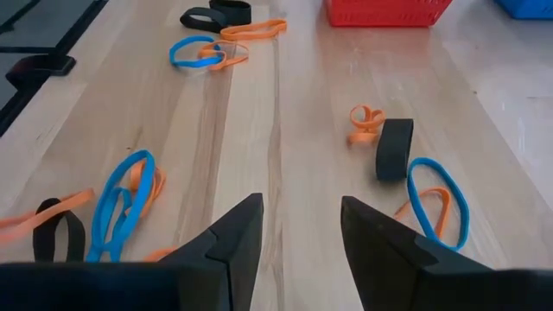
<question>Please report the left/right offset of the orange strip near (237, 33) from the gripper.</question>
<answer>5.8 centimetres left</answer>
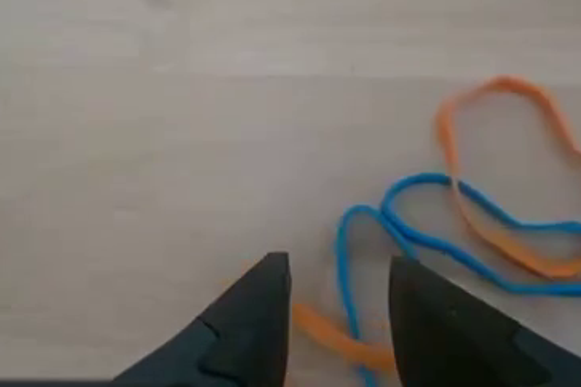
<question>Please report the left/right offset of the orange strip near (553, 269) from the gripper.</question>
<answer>6.5 centimetres right</answer>
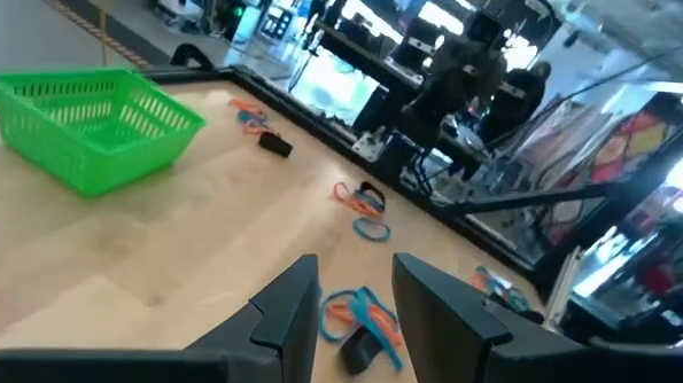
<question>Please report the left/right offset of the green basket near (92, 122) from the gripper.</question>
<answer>24.9 centimetres left</answer>
